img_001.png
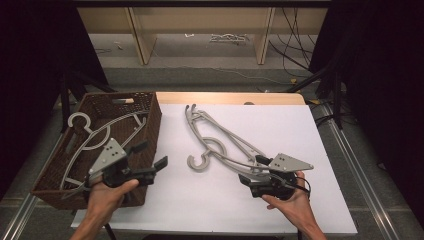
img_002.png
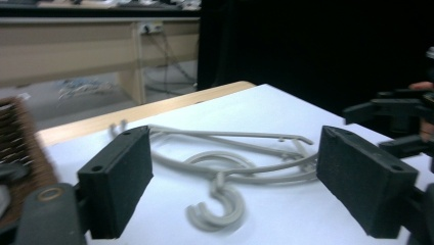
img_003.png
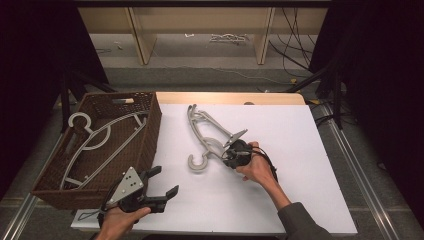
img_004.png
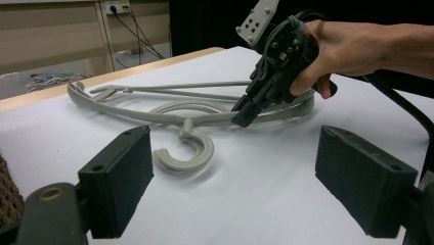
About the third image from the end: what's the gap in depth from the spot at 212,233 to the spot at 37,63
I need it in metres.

1.01

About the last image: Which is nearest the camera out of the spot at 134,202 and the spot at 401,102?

spot at 134,202

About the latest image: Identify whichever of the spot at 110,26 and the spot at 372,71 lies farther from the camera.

spot at 110,26

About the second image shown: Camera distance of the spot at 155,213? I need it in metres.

0.29

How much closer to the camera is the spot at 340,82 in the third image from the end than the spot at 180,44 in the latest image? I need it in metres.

0.53

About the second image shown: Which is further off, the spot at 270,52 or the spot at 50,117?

spot at 50,117

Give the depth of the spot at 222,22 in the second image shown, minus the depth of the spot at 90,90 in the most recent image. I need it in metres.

1.03

